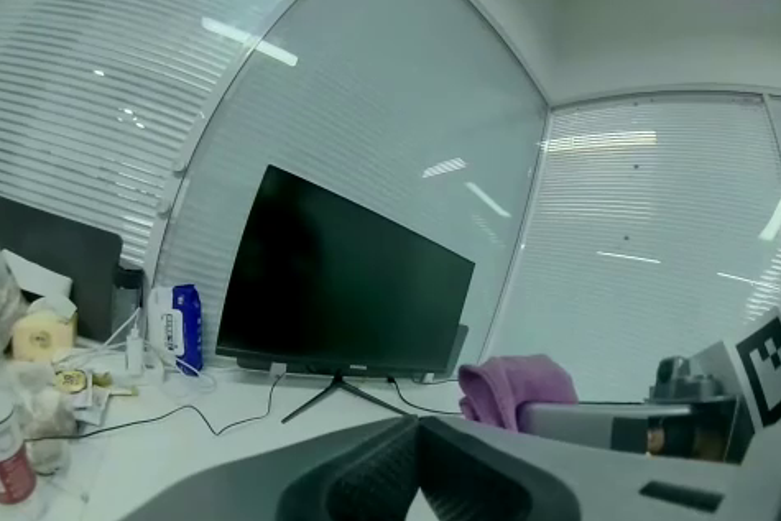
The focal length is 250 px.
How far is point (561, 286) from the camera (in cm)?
102.1
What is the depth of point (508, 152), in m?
1.028
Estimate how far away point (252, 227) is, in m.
0.389
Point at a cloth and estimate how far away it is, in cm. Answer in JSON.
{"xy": [513, 383], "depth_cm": 15.8}
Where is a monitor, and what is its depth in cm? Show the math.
Pixel: (341, 291)
Edges: (327, 373), (375, 212)
Size in the image = sqrt((375 - 327)^2 + (373 - 212)^2) = 168 px
Real size ≈ 37.9 cm
Distance = focal length * real size / size in the image = 250 * 37.9 / 168 = 56.4 cm
